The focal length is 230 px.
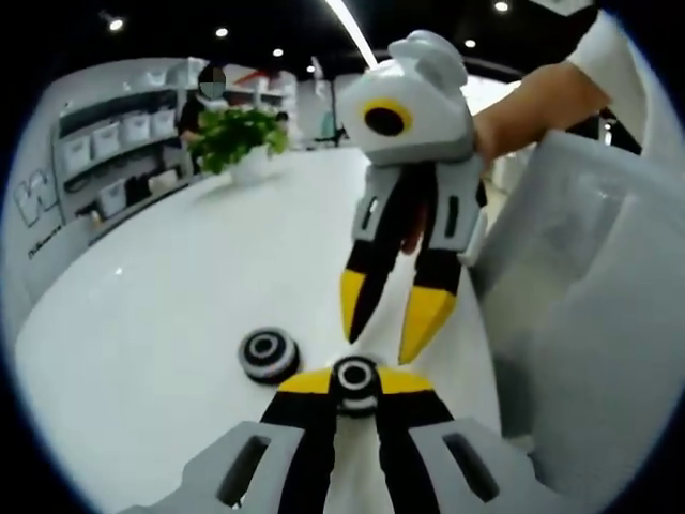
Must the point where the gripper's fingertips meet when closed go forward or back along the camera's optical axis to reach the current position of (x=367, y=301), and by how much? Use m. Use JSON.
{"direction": "forward", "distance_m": 0.035}

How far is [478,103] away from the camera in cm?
338.0

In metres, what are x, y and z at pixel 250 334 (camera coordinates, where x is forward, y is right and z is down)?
(0.147, -0.071, 0.052)

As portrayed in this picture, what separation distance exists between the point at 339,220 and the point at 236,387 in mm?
289

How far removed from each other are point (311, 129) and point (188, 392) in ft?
17.059

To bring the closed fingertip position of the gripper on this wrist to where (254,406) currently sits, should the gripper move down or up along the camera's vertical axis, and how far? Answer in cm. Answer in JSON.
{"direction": "down", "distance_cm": 3.5}

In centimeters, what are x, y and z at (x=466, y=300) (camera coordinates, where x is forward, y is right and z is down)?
(19.3, 10.9, 3.5)

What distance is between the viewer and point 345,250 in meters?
0.282

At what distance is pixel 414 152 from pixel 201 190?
3.172 feet

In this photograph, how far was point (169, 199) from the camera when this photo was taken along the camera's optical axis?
0.758 meters

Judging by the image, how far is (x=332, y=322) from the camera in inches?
7.18

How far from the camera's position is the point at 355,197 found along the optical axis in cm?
46.8

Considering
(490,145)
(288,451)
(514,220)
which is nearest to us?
(288,451)

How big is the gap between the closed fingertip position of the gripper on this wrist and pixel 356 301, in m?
0.045

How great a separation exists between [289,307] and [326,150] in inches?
64.92

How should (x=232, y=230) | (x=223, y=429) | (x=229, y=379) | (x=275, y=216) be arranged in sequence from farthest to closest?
(x=275, y=216), (x=232, y=230), (x=229, y=379), (x=223, y=429)

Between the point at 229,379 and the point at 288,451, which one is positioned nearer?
the point at 288,451

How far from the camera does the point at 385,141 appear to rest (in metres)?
0.122

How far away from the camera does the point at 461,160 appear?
0.118 meters

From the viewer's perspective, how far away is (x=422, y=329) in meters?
0.113

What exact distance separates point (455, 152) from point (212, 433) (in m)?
0.231

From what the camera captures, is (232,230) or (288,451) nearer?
(288,451)

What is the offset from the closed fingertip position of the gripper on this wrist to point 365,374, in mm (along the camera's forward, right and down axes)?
(5, 5, 6)

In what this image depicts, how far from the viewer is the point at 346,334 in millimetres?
148

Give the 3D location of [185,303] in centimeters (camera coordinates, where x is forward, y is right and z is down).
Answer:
(20.3, -18.3, 4.5)

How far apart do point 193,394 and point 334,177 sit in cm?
65.2

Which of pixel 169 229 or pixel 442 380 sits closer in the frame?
pixel 442 380
